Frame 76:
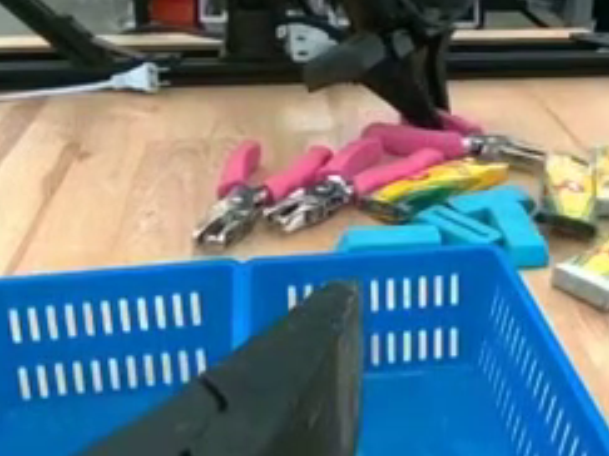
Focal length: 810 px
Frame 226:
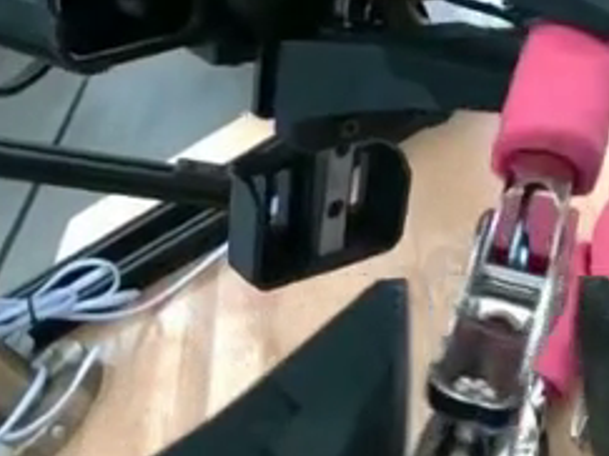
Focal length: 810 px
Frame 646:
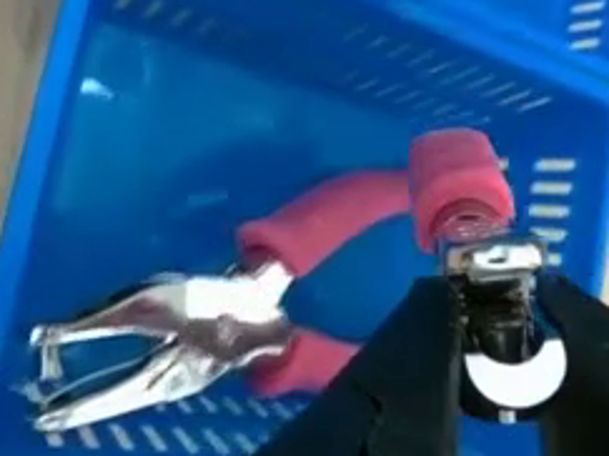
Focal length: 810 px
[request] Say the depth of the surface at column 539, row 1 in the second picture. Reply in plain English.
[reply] The camera is 0.152 metres from the surface at column 539, row 1 in the second picture.
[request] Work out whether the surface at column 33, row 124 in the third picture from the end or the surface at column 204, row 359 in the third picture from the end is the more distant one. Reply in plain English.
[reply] The surface at column 33, row 124 in the third picture from the end lies farther out.
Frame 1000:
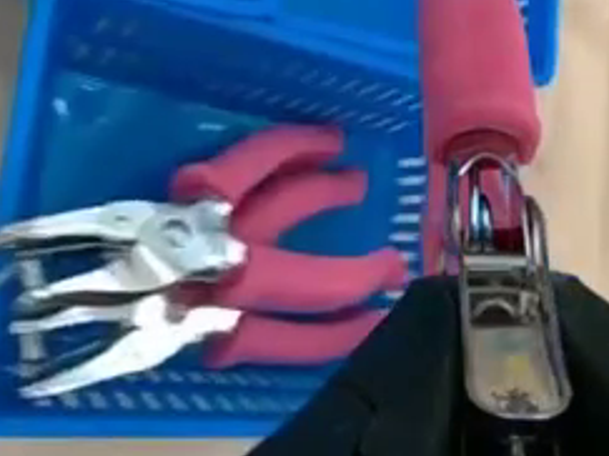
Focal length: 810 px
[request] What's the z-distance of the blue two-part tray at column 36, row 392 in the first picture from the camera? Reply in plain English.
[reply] 0.364 metres, roughly.
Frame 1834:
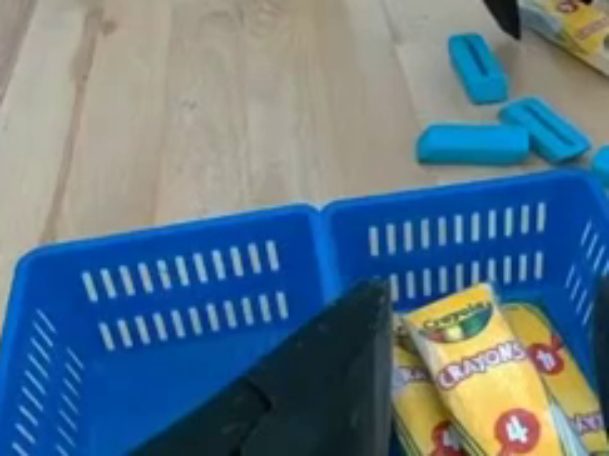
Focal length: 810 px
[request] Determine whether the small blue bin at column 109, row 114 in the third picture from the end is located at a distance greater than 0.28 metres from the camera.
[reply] no
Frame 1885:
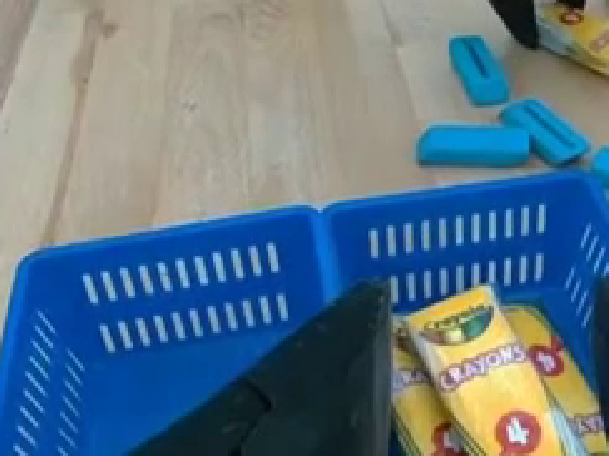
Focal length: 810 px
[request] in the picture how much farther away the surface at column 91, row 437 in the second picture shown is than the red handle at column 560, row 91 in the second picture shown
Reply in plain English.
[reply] Just about 0.391 metres.
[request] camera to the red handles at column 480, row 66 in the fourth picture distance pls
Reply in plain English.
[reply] 0.127 metres.
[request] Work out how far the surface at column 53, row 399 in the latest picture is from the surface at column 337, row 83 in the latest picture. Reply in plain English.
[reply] It comes to 0.256 metres.
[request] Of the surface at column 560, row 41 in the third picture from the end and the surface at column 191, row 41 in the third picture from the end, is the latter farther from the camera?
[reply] no
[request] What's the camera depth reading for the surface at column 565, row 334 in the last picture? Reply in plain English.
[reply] Around 0.333 metres.
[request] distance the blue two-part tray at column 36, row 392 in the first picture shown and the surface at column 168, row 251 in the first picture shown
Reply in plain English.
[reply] roughly 0.135 metres
